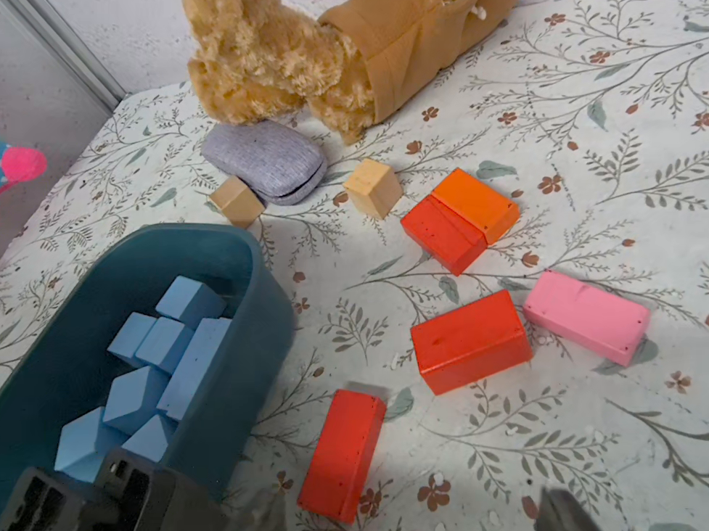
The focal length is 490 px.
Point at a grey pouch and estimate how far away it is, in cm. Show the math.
Position in the image: (260, 153)
Edge pixels: (246, 184), (285, 126)
Size in pixels = sqrt((285 - 246)**2 + (184 - 126)**2) = 70 px
Real size ~ 5.9 cm
Depth = focal length * real size / size in pixels = 490 * 5.9 / 70 = 41.3 cm
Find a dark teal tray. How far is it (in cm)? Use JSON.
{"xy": [56, 386], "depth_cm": 33.9}
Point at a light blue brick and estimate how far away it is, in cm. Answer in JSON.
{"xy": [138, 389], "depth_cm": 31.9}
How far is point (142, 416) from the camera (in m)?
0.32
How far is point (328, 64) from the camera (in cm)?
37.5
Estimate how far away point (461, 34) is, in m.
0.41
